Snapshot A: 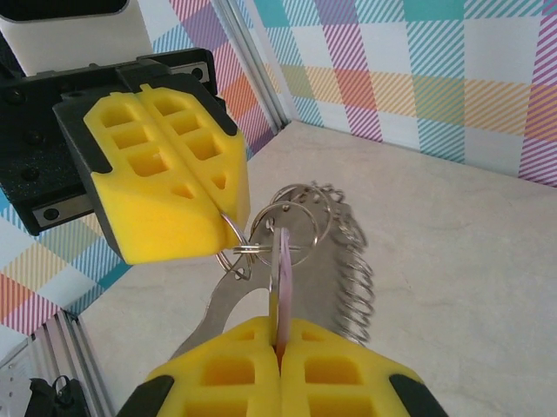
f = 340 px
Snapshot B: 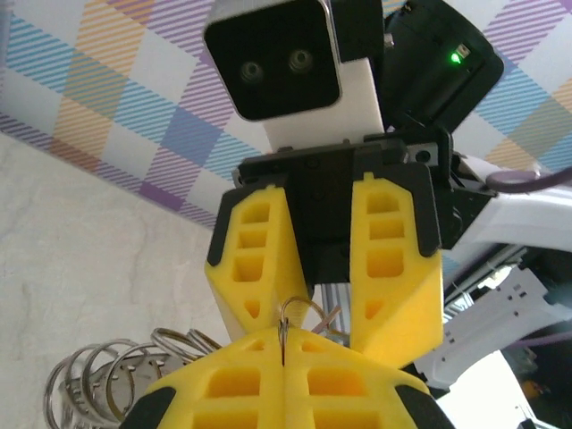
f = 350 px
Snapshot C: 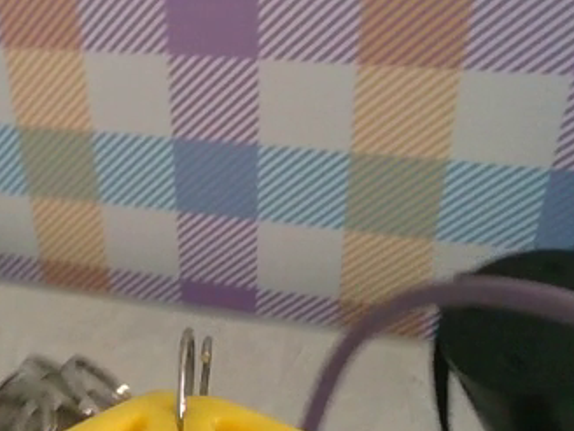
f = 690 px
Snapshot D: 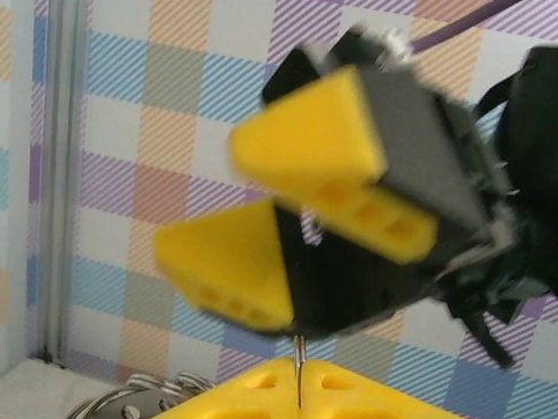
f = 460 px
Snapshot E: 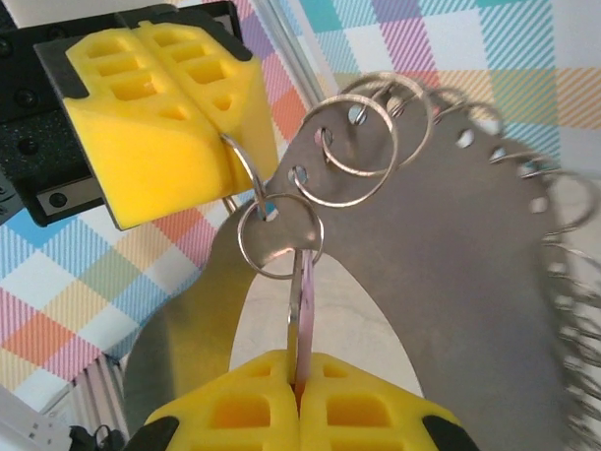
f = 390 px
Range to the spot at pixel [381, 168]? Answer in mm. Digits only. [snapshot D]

110

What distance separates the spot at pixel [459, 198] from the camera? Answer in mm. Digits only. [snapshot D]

122

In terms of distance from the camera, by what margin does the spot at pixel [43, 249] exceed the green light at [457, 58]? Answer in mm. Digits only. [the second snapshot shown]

280

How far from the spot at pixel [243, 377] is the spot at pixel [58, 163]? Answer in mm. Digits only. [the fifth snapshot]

109

